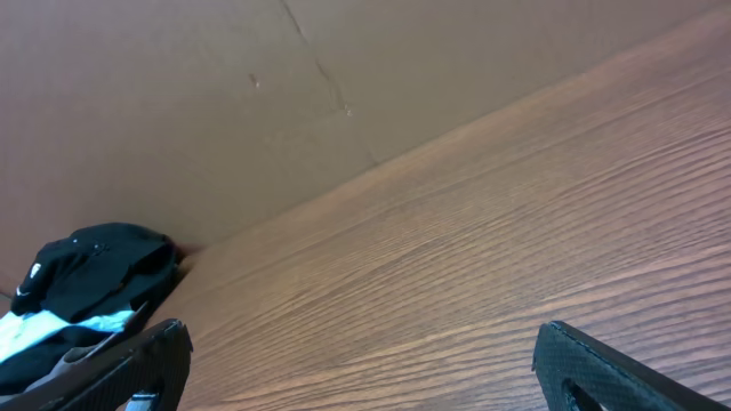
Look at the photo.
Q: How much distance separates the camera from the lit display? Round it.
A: I'd need a view that shows the lit display, and this one doesn't.
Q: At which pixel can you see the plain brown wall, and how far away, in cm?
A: (229, 79), 57 cm
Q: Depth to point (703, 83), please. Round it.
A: About 38 cm.
